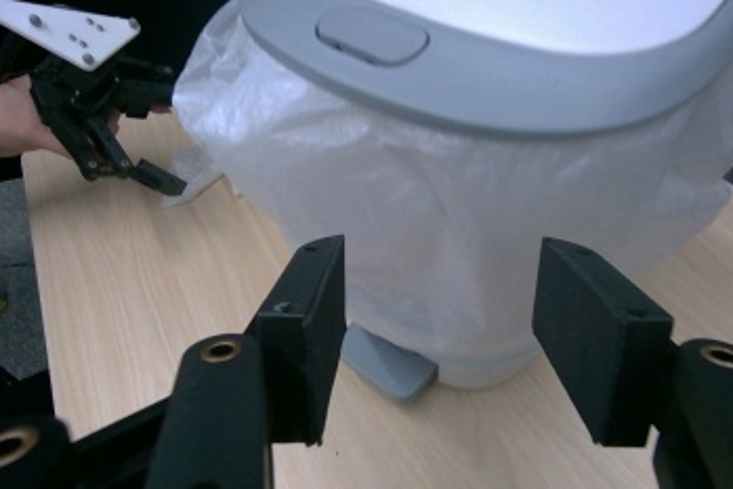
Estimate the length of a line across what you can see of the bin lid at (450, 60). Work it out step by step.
Actual size ≈ 14.6 cm
Edge pixels: (280, 60), (729, 60)
Apparent size = 729 - 280 = 449 px
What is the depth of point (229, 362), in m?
0.065
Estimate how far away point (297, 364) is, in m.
0.072
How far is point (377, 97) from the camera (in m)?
0.136
